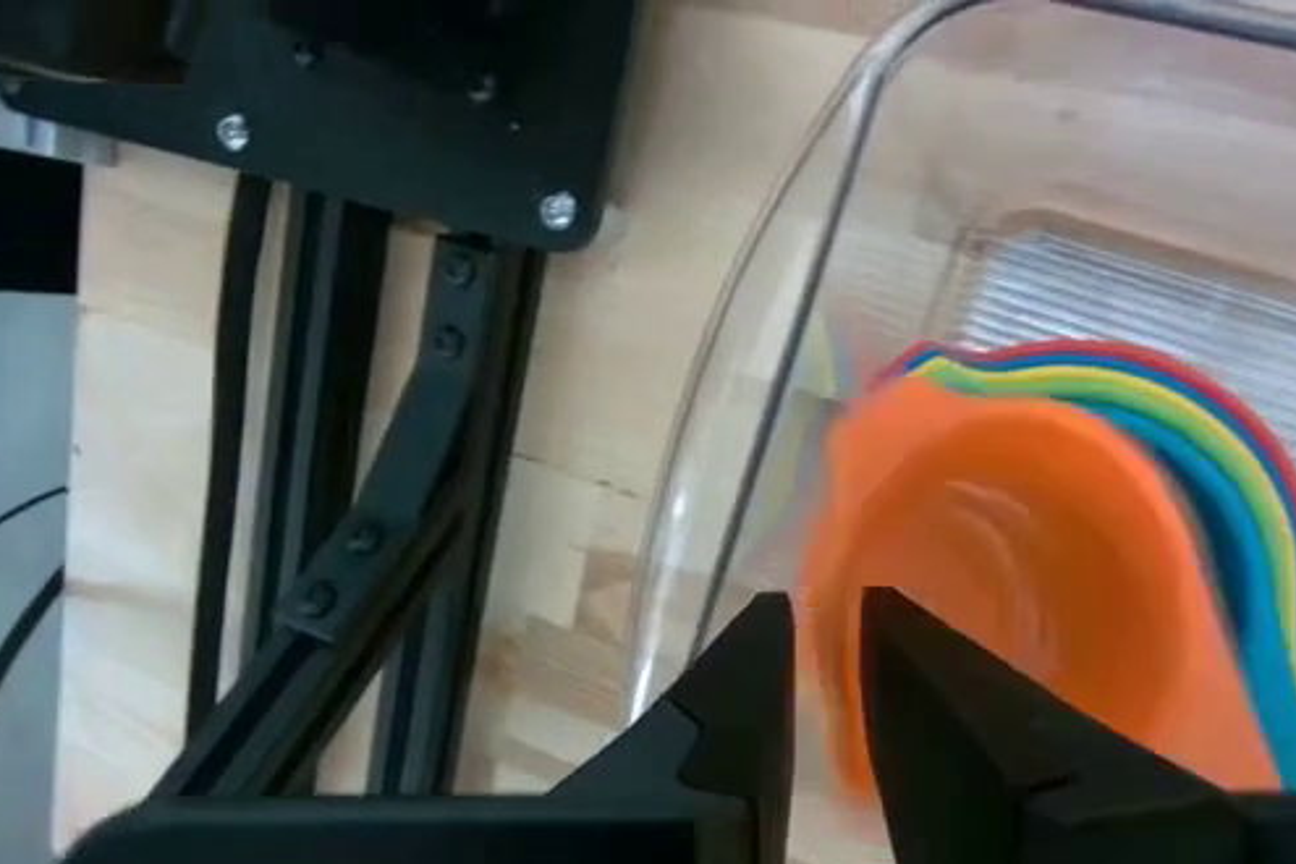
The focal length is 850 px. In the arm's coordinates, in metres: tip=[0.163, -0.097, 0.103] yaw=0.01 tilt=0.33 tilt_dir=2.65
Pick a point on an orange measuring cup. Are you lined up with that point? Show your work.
Orange measuring cup: at (972, 519)
Where the gripper would land: (919, 470)
Offset right in the image ~ 0.017 m
Offset up in the image ~ 0.006 m (as if seen from straight overhead; perspective puts the point's pixel below the landing spot)
Image right, in the arm's axes = (cos(yaw), sin(yaw)) = (cos(0.01), sin(0.01)) = (1.000, 0.010)
Image up, in the arm's axes = (-sin(yaw), cos(yaw)) = (-0.010, 1.000)
Move = offset right * image right + offset up * image up = 0.017 * (1.000, 0.010) + 0.006 * (-0.010, 1.000) = (0.017, 0.006) m
Target = tip + move = (0.163, -0.097) + (0.017, 0.006) = (0.180, -0.091) m
Distance to move = sqrt(0.017**2 + 0.006**2) = 0.018 m
Lined up (within 0.02 m)? 0.018 < 0.02, so yes
